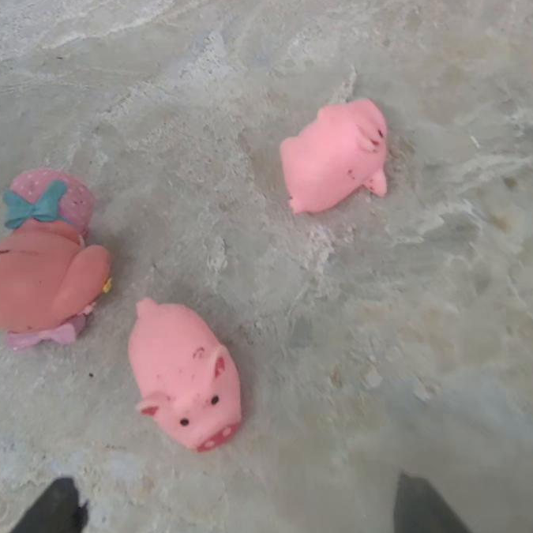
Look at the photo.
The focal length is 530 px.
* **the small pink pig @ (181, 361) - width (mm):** 32
